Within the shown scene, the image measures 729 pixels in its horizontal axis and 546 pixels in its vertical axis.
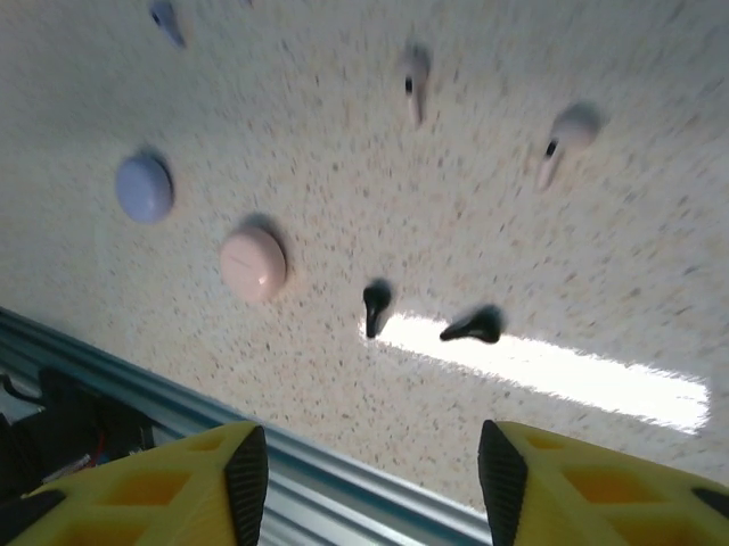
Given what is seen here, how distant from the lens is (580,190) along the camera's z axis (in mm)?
189

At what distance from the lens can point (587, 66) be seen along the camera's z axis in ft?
0.583

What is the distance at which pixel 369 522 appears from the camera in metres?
0.304

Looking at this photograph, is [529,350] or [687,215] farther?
[529,350]

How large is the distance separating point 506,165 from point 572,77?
4.3cm

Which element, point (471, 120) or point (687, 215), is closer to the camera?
point (687, 215)

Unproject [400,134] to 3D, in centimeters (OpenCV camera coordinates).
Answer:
(1.7, -7.3, 22.6)

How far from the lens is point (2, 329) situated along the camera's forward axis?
568 mm

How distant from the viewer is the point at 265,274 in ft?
0.900

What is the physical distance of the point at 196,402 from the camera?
1.258 feet

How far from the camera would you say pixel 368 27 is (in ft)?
0.726

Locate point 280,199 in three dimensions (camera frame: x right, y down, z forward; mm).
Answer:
(-53, -48, 276)

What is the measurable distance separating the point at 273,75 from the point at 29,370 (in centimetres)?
52.9

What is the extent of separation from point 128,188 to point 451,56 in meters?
0.247

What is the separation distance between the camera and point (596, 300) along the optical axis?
19.6cm

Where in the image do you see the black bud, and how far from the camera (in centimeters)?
(375, 303), 24.9 centimeters

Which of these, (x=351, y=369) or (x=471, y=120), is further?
(x=351, y=369)

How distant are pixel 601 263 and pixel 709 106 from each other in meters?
0.068
